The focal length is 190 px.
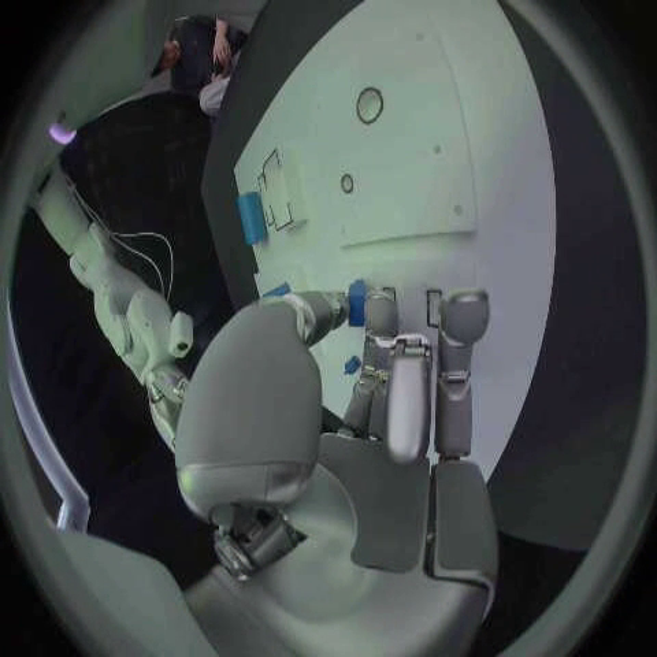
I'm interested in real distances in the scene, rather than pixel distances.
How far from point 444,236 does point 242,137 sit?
1.047ft

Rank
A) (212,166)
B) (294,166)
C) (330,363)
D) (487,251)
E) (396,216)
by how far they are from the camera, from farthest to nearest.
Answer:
(212,166) > (330,363) > (294,166) > (396,216) > (487,251)

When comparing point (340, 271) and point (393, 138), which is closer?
point (393, 138)

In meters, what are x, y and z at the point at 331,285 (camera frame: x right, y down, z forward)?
(0.000, -0.035, 0.195)

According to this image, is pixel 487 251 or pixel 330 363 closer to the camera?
pixel 487 251

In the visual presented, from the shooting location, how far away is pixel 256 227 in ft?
0.798

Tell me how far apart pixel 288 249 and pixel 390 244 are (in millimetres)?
148

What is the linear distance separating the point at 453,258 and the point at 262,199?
0.246 meters

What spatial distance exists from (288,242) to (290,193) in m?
0.064

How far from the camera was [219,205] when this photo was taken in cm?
40.2

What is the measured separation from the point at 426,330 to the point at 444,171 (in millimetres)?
89

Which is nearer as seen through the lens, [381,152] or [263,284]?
[381,152]

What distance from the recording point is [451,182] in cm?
8.4

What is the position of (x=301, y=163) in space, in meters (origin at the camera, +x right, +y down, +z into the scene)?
(-0.031, -0.133, 0.161)

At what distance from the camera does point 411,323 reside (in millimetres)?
139

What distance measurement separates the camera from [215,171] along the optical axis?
1.159 ft

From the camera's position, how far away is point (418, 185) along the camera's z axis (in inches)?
3.84

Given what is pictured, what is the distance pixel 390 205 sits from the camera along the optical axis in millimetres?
116

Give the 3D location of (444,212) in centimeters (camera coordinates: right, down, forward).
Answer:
(6.8, -5.6, 9.4)

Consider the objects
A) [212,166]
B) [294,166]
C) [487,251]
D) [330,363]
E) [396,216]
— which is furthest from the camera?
[212,166]

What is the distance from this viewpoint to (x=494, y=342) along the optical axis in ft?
0.323

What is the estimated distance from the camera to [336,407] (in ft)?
0.979

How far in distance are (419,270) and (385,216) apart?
0.128 ft
